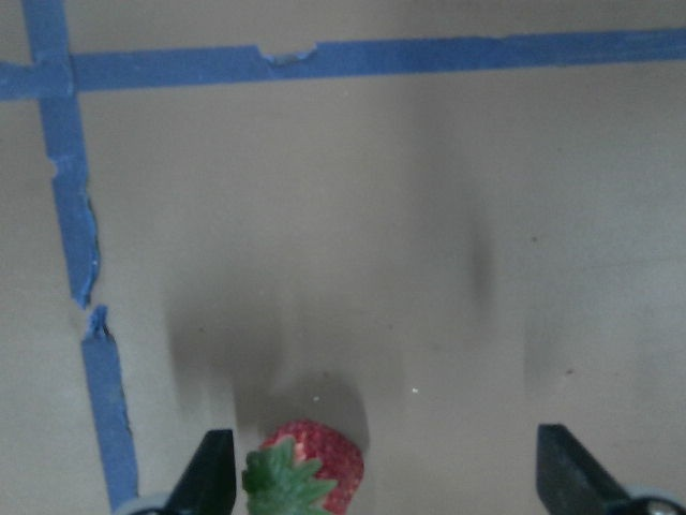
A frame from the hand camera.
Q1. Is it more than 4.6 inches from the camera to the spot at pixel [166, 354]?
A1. Yes

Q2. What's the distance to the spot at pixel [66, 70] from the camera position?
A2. Around 5.2 inches

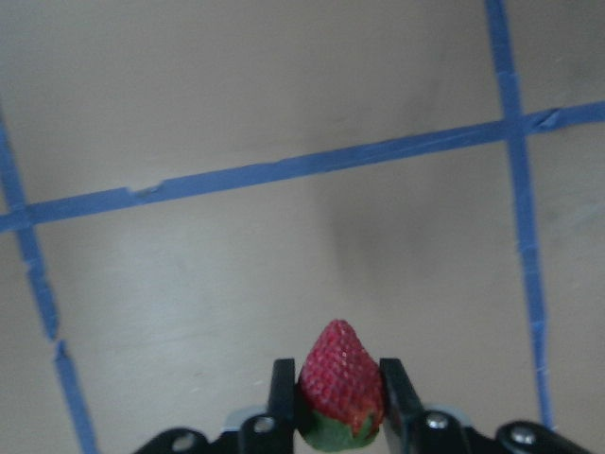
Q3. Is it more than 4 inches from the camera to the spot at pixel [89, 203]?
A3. Yes

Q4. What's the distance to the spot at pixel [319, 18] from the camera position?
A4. Around 8.0 inches

